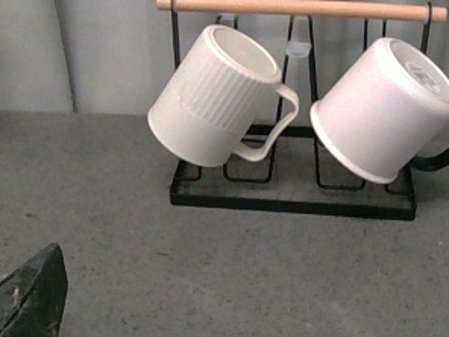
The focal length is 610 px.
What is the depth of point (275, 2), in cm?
52.7
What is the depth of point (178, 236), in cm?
52.5
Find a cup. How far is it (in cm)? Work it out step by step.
Position in the image: (202, 116)
Opposite edges: (188, 161), (265, 50)
Apparent size = sqrt((265 - 188)^2 + (161 - 50)^2) = 135 px
Actual size: about 11.4 cm
Depth = focal length * actual size / apparent size = 610 * 11.4 / 135 = 51.5 cm
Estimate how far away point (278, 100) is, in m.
0.550
